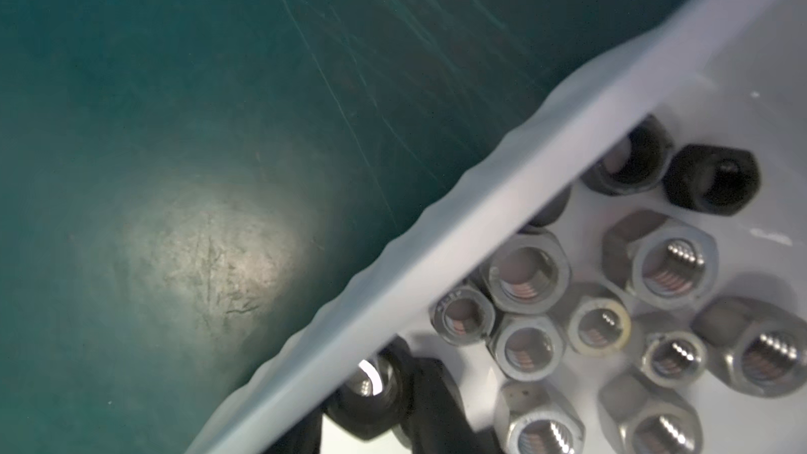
Q1. Sideways distance, fingertips to the black nut seen at (364, 398)?
A1. Approximately 0.2 centimetres left.

Q2. Up-down offset from the TCP line to the black nut seen at (364, 398), per the wrist camera?
A2. Go 0.6 centimetres up.

